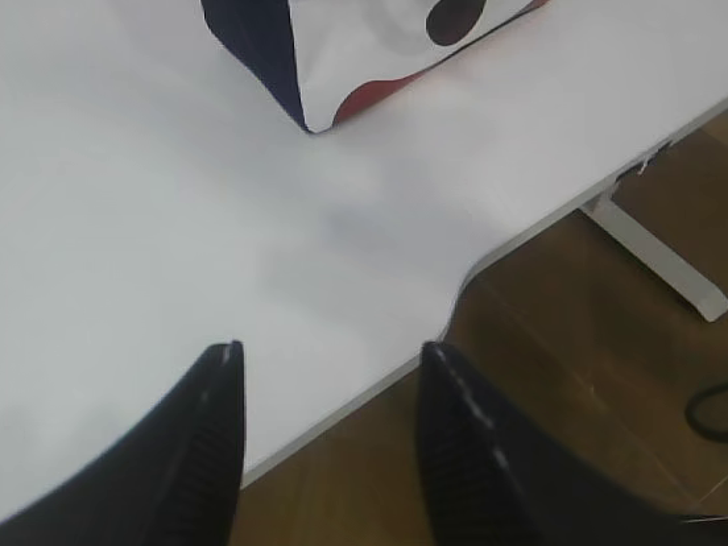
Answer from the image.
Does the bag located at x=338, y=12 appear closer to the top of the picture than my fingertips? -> yes
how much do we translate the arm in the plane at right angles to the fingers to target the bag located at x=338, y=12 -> right: 0.6 cm, up: 5.3 cm
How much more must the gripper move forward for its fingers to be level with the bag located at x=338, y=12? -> 28.5 cm
